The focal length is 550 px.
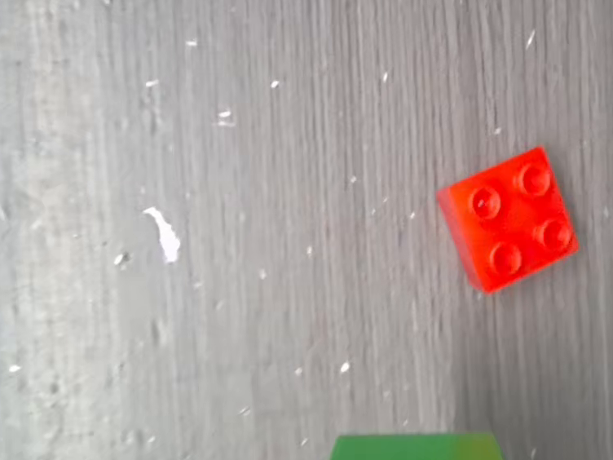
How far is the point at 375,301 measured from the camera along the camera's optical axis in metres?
0.173

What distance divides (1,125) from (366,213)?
0.106 metres

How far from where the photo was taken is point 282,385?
0.175m

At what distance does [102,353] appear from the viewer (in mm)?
179

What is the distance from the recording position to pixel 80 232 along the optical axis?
0.588 ft

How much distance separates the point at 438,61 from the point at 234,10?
0.208 feet

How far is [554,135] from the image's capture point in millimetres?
167

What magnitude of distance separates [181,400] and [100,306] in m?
0.035

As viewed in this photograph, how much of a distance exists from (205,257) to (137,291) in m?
0.021

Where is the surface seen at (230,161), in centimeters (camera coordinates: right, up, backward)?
(-2.1, 1.9, -17.6)

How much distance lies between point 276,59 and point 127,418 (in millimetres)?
109

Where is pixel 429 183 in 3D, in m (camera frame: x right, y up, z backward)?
(0.040, 0.014, -0.171)

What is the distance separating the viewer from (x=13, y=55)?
0.590 feet

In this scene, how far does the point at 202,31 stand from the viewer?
176mm

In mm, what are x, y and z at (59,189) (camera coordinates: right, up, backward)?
(-68, 11, -180)

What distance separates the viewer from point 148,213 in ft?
0.583

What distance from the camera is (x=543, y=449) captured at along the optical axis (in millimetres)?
169

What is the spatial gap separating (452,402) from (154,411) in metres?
0.090
